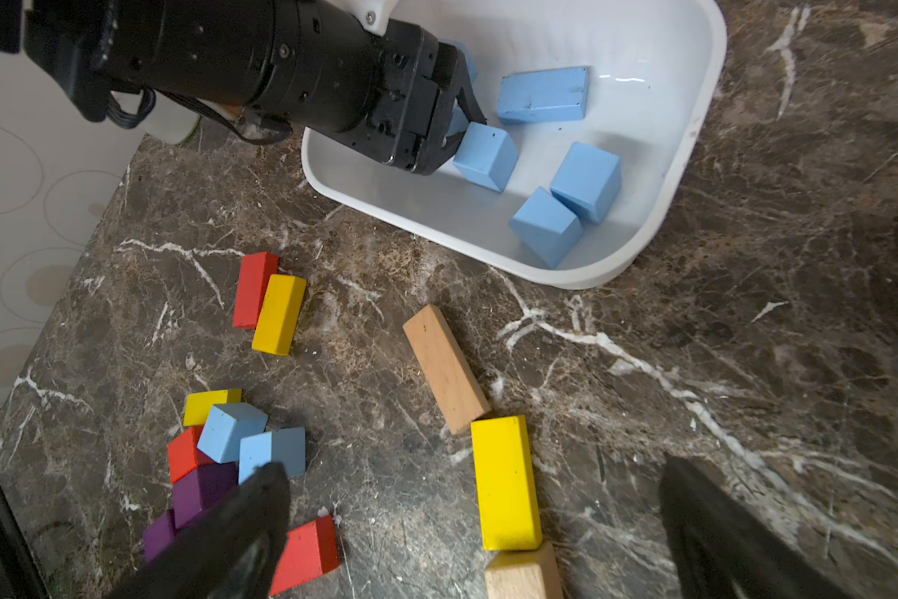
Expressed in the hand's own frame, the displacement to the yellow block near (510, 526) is 1.9cm to the right, 11.7cm down and 5.9cm forward.
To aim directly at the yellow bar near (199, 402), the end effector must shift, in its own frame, down.
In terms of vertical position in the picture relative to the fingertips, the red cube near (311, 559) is further down.
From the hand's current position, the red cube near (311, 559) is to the left.
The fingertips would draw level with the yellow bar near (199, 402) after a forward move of 17.1cm.
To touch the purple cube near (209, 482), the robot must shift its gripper 19.5cm to the left, 17.1cm down and 11.9cm forward.
